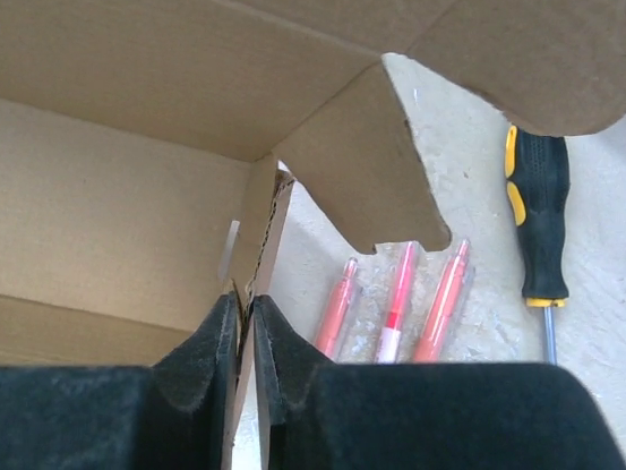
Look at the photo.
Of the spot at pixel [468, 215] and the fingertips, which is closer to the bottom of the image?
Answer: The fingertips are nearer the bottom of the image than the spot at pixel [468, 215].
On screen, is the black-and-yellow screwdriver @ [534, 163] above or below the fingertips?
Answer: In the picture, the black-and-yellow screwdriver @ [534, 163] is above the fingertips.
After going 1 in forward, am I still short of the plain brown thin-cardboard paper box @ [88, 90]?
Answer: yep
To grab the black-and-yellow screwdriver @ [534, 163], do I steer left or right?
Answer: It's right for the black-and-yellow screwdriver @ [534, 163].
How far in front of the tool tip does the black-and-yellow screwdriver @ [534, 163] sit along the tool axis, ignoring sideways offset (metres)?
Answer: 0.102 m forward.
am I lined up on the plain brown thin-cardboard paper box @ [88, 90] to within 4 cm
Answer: nope
